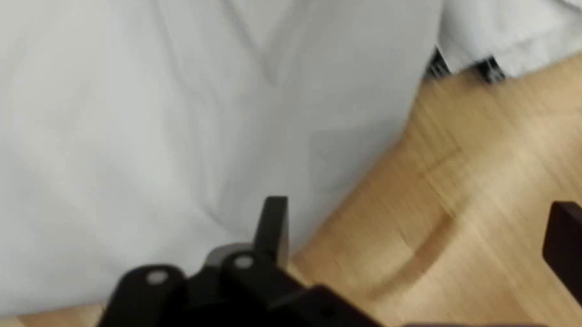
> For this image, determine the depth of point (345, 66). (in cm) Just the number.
17.9
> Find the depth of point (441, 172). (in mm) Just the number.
239
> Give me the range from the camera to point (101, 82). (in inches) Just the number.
9.7
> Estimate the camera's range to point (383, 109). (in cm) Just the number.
18.5
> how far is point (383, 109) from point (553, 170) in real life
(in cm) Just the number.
11.2
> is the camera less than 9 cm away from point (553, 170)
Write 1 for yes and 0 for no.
0
